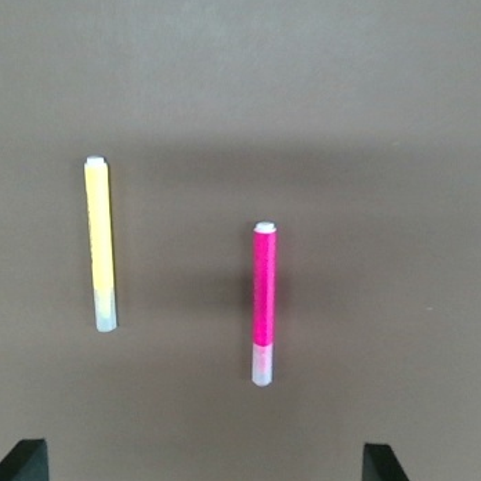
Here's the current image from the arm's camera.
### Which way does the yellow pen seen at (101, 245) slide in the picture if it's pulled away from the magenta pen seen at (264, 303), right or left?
Left

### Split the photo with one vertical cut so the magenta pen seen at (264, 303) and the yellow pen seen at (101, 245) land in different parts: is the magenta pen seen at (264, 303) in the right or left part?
Right

